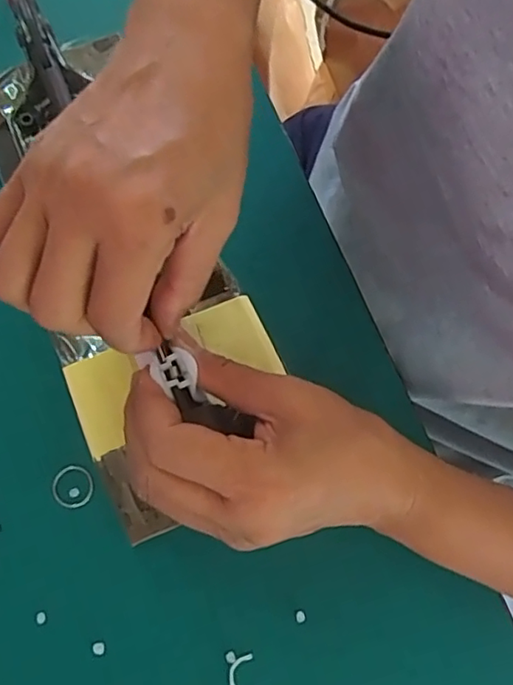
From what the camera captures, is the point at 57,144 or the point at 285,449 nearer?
the point at 57,144

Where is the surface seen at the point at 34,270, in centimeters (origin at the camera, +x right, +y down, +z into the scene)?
(-8.4, -2.7, 21.4)

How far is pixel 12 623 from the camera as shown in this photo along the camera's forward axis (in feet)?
0.932

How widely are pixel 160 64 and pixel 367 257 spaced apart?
0.698 feet

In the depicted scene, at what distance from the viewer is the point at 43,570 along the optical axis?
0.291 m

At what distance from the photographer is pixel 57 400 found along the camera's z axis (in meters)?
0.307

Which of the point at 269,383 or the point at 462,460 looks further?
the point at 462,460

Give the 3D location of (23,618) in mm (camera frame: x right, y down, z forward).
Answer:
(-115, 135, 285)

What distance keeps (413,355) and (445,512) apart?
0.314ft

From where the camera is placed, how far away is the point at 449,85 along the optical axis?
0.221 m

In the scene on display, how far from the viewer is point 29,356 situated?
0.313 meters

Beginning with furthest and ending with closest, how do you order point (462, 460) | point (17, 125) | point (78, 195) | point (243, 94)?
point (462, 460)
point (17, 125)
point (243, 94)
point (78, 195)

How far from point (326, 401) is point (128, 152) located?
0.139m

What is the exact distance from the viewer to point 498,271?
0.230 metres

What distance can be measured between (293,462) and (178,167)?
4.83 inches

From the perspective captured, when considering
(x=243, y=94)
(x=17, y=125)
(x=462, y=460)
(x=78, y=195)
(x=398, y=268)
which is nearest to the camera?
(x=78, y=195)

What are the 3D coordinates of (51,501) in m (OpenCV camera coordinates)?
(-0.106, 0.081, 0.298)

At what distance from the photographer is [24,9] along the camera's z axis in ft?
0.927

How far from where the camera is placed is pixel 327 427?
0.254m

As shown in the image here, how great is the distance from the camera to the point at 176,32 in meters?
0.209

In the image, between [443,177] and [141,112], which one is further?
[443,177]

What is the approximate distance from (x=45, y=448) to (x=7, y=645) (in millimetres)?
94

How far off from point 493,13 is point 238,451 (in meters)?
0.182
